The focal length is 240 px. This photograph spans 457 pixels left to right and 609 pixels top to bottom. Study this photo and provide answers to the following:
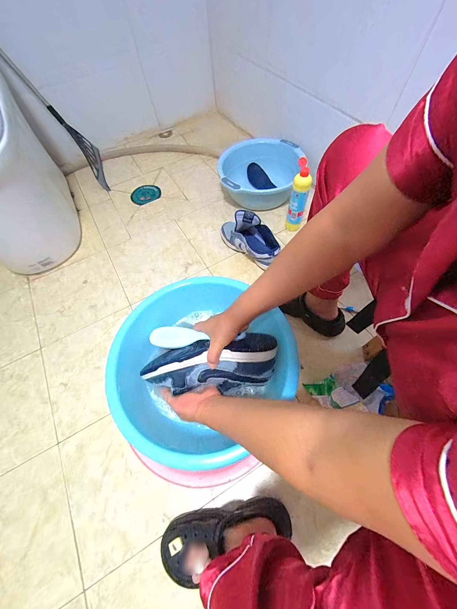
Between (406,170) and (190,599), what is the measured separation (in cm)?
81.4

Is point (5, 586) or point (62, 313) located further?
point (62, 313)

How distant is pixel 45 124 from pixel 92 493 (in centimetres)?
128.3

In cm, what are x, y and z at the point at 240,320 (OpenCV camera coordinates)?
(2.2, 2.9, 41.5)

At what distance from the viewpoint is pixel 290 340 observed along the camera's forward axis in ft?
1.457

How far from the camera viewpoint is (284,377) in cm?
41.0

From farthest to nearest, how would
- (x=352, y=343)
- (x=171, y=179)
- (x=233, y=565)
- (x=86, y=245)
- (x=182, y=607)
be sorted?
(x=171, y=179)
(x=86, y=245)
(x=352, y=343)
(x=182, y=607)
(x=233, y=565)

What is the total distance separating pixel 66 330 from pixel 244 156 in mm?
985

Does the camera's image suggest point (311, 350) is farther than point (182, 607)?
Yes

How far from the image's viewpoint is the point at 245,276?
87.8cm

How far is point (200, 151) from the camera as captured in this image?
1.289 m

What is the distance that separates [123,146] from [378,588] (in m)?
1.679

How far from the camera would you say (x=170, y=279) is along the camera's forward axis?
88.2cm

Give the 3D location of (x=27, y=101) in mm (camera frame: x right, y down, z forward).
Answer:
(-718, -728, 847)

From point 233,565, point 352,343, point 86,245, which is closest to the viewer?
point 233,565

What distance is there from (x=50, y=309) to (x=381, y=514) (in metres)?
0.992

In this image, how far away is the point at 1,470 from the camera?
0.592 metres

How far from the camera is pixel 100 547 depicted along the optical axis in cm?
52.2

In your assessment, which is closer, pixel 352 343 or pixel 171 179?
pixel 352 343

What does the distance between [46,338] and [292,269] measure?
82.2 centimetres

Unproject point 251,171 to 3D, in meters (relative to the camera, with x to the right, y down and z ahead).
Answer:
(0.107, -0.609, 1.083)

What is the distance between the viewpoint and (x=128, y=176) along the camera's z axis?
3.872 ft

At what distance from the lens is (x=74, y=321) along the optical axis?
0.802m
